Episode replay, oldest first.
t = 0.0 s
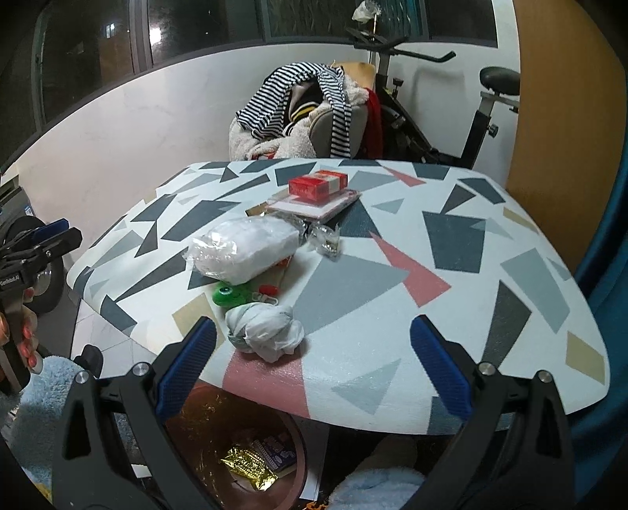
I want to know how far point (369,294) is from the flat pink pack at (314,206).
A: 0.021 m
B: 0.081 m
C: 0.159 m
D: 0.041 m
C

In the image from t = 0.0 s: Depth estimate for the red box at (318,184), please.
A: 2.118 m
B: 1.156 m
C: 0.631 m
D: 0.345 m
D

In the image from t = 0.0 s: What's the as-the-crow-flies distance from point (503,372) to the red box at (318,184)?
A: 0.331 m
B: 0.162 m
A

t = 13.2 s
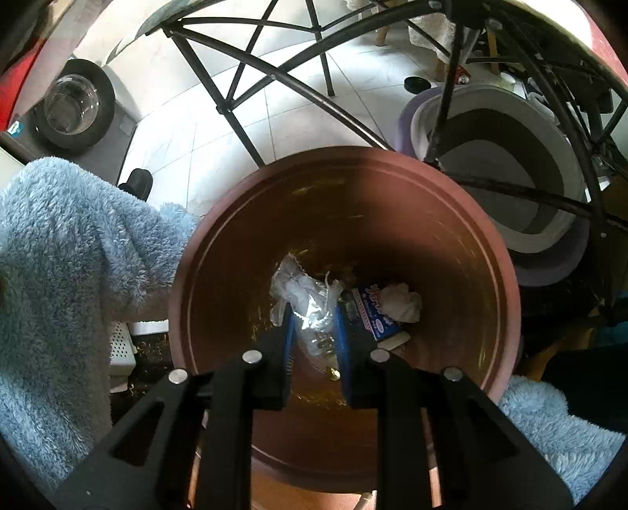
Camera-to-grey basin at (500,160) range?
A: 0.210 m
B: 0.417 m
B

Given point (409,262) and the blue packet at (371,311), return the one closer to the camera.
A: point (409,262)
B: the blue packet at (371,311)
A

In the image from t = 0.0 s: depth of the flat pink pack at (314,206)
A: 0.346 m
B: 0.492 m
A

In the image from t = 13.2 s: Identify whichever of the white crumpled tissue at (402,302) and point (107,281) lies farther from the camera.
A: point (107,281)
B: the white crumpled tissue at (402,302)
B

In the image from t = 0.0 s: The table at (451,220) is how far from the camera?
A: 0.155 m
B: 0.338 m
B

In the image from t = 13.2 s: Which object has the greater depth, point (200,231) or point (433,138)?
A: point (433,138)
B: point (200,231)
A

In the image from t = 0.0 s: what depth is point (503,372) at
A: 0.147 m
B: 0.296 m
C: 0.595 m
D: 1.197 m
A

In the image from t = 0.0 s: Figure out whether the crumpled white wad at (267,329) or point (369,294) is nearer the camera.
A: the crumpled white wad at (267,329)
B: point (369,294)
A

